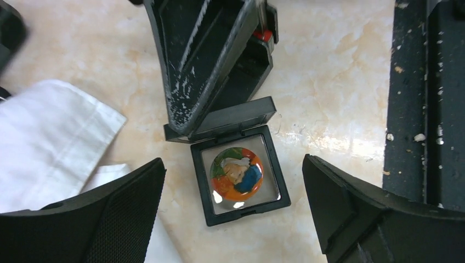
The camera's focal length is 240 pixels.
Q: Say whether the shirt located at <49, 137> is left of the gripper.
A: Yes.
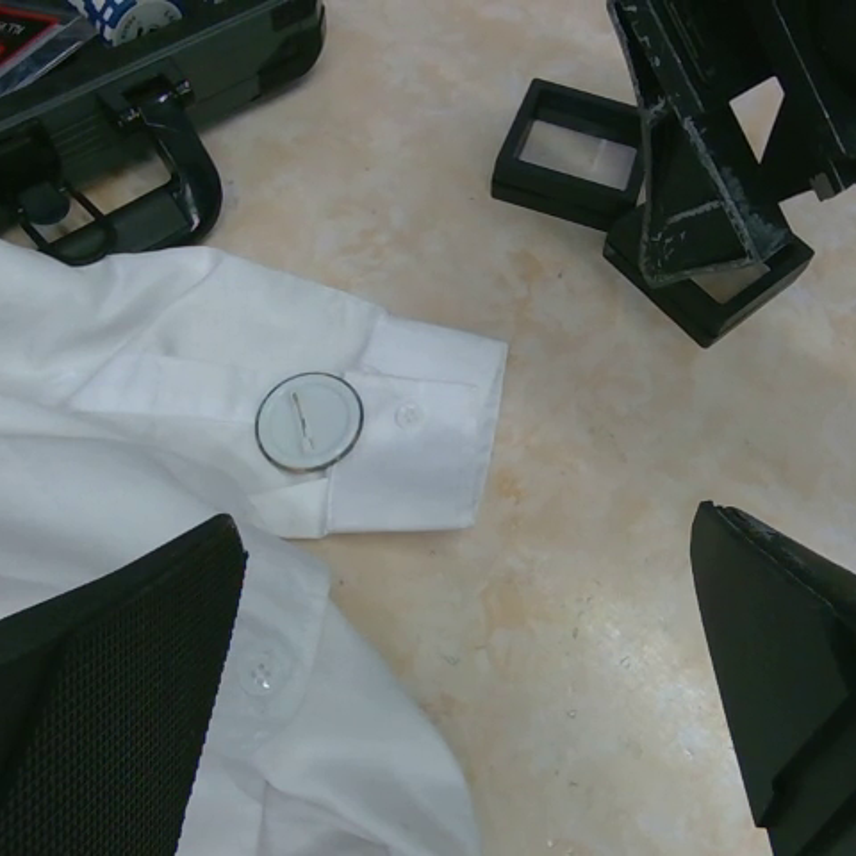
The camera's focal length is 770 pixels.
Q: Say whether the brooch located at <309, 421> is left of the gripper.
A: Yes.
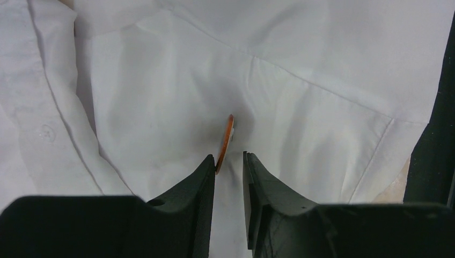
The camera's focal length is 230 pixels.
Q: Say whether the cloth located at <322, 80> is left of the gripper.
A: No.
